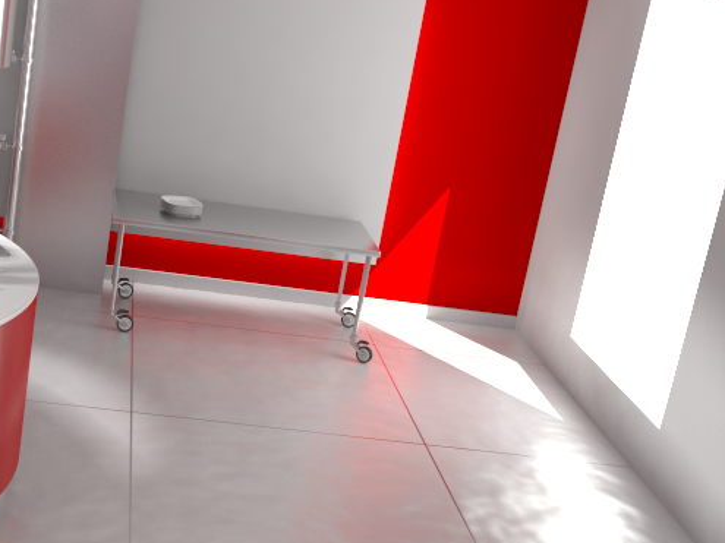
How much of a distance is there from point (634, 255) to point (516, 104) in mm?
1329

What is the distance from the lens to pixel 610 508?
6.30 meters

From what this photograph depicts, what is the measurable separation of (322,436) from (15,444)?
5.93 ft

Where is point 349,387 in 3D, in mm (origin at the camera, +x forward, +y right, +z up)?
(7241, -76, -645)

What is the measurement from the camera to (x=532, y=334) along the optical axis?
8584 mm

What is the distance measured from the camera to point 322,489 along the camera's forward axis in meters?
5.88

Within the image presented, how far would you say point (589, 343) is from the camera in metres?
7.86

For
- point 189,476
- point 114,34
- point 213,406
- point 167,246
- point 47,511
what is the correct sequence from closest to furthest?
point 47,511 < point 189,476 < point 213,406 < point 114,34 < point 167,246

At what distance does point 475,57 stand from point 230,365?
8.63ft

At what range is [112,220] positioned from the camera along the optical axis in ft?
23.6

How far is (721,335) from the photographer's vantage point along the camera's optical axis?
241 inches

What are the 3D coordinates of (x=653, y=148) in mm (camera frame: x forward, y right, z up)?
(7671, 1673, 708)

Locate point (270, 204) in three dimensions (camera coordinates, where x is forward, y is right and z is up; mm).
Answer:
(8102, -578, 420)

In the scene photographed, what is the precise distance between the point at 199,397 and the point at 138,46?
2.29 meters

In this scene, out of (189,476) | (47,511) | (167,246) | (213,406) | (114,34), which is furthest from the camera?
(167,246)

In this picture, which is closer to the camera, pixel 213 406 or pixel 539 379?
pixel 213 406

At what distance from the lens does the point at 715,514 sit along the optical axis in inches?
234

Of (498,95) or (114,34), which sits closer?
(114,34)

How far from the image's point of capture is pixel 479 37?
8330 mm

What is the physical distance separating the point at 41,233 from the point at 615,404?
354cm

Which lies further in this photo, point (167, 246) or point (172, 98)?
point (167, 246)

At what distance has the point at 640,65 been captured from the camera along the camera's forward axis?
296 inches

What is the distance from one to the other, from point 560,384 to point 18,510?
12.6ft
